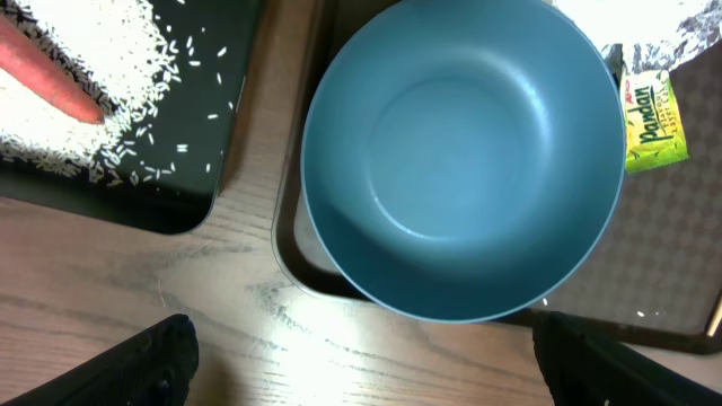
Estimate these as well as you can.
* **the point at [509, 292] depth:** 250 mm.
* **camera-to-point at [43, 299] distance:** 258 mm.
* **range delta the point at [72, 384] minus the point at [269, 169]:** -196 mm.
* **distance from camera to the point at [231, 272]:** 270 mm.
